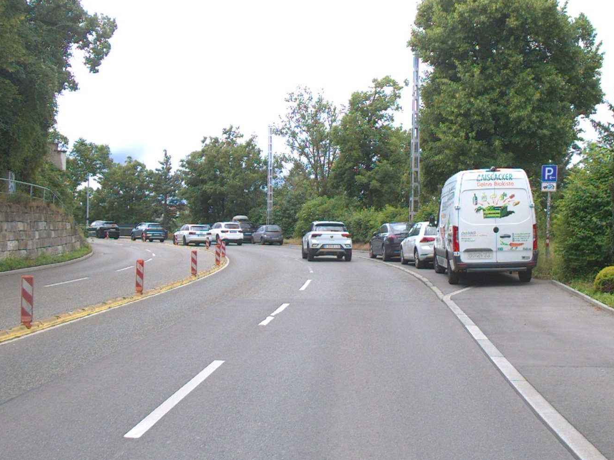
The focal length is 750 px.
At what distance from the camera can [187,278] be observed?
20.8 m

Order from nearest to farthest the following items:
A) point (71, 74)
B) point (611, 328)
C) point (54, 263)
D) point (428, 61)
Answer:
point (611, 328)
point (54, 263)
point (71, 74)
point (428, 61)

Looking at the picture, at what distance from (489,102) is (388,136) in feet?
59.0

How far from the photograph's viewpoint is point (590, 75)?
34.8 m

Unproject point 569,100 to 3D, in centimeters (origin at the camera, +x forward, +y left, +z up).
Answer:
(3526, -1246, 586)

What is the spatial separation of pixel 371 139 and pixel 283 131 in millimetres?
20363

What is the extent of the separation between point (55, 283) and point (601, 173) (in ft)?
44.2

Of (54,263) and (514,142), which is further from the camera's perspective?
(514,142)

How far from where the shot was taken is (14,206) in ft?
83.6

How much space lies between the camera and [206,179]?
2624 inches

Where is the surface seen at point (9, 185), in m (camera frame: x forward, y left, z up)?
(30.69, 12.04, 1.73)

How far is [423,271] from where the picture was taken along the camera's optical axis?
2265 cm

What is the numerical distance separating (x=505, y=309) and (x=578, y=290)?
8.74 ft

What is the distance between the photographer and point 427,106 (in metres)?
35.7

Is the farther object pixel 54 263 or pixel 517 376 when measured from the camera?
pixel 54 263

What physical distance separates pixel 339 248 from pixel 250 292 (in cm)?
1323

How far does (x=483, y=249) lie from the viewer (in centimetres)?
1708

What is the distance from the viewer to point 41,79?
28.3 metres

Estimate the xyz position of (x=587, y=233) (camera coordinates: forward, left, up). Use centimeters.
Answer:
(1580, -595, -6)

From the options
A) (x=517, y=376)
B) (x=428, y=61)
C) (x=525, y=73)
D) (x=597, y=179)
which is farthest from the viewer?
(x=428, y=61)

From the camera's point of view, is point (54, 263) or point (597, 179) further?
point (54, 263)

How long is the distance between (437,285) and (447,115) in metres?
17.0

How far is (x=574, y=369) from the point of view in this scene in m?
7.82
